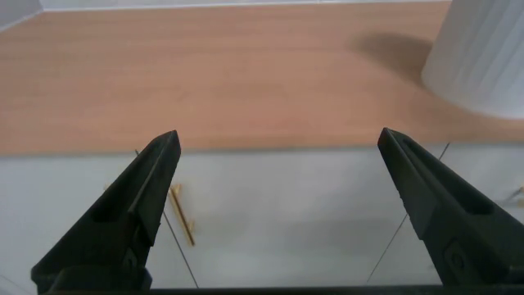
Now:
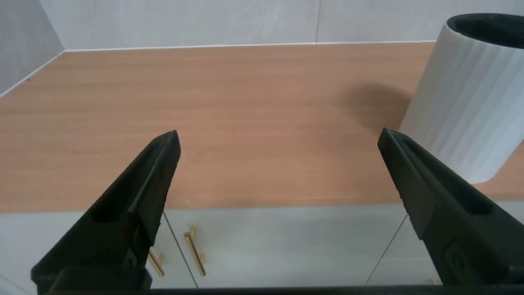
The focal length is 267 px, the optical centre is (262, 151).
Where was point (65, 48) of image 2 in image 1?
[43, 7]
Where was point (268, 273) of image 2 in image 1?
[269, 247]
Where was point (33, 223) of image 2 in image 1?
out of view
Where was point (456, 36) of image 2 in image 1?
out of view
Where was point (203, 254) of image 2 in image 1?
[192, 219]
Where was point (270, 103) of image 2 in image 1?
[271, 48]
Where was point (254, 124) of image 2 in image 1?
[251, 66]
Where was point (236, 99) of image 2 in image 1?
[231, 46]
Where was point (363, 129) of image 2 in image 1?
[381, 69]
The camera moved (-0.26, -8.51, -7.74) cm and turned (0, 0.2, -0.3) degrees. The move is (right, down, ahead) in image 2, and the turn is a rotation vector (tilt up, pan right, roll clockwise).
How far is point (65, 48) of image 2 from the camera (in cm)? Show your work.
Match in image 1: (43, 7)
Lens distortion: small
Corrected for the turn = (43, 7) rotated by (0, -0.2, 0.3) degrees = (42, 5)
Shift in y = 5 - 48 = -43 px
Pixels from centre = 5 - 151 = -146 px
Depth = (focal length · move down - pixels from centre · move ahead) / shift = (267 · (-8.51) - (-146) · (-7.74)) / (-43) = (-2272.17 - 1130.04) / (-43) = -3402.21 / (-43) = 79.1 cm
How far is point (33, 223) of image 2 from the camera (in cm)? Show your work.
Match in image 1: out of view, so can't triangulate
Depth ≈ 38.4 cm
